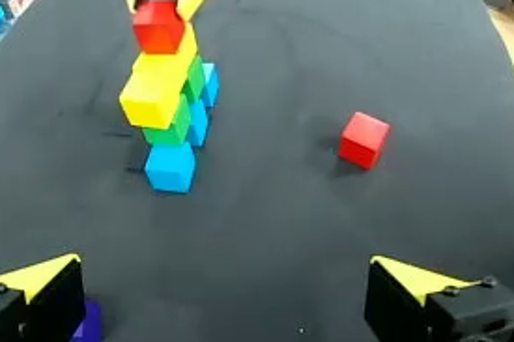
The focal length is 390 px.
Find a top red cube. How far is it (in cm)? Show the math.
Position in the image: (157, 25)
Edges: (158, 0), (158, 53)
Span in pixels = 53 − 0 = 53 px
Actual span ≈ 4.0 cm
Distance from the camera = focal length × actual span / span in pixels = 390 × 4.0 / 53 = 29.4 cm
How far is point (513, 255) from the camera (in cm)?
23.6
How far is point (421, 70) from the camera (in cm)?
37.4
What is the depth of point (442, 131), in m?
0.323
